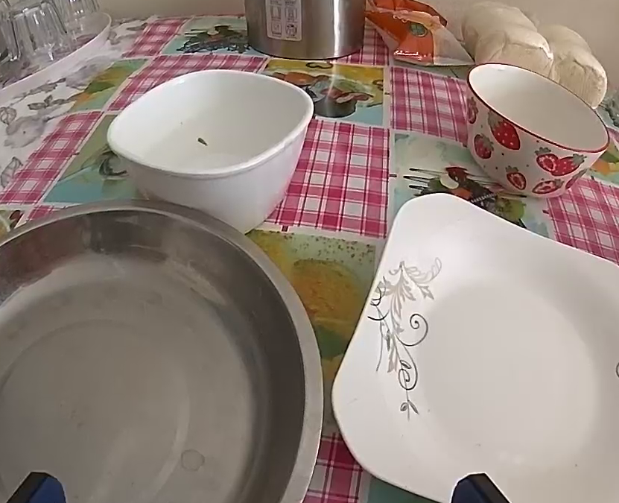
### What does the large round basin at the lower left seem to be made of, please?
Shiny metal, likely stainless steel

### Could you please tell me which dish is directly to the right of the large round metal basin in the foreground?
The white plate with a leafy scroll design is to the right of the metal basin.

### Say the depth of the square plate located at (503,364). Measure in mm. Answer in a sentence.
The distance between the camera and the square plate located at (503,364) comes out to 215 mm.

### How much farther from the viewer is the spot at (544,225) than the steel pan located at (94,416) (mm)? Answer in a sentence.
Taking the steel pan located at (94,416) as the reference, the spot at (544,225) is farther away by 104 mm.

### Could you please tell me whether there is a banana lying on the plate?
No, there is no banana on the plate.

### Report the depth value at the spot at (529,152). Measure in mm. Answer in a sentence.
The spot at (529,152) lies at roughly 271 mm from the camera.

